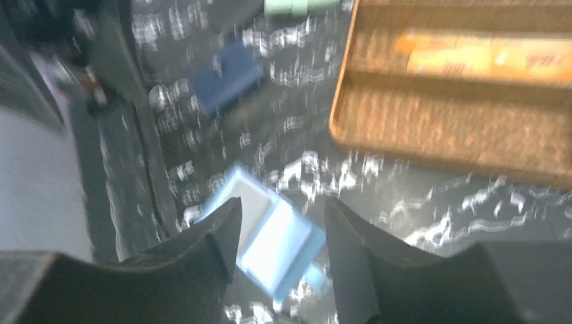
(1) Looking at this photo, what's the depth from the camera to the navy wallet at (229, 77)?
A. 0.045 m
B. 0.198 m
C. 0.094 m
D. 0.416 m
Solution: D
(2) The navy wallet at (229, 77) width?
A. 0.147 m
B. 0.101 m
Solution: B
